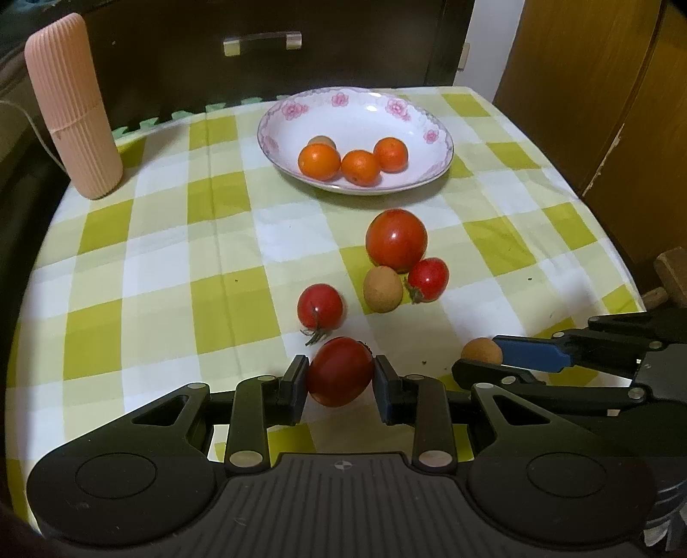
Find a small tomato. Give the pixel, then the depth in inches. (428,279), 8.2 inches
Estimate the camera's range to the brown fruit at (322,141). 10.5 inches
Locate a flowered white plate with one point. (300,107)
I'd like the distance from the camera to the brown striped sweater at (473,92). I can't see the brown striped sweater here.
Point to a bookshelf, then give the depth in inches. I can't see the bookshelf here.
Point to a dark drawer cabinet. (262,43)
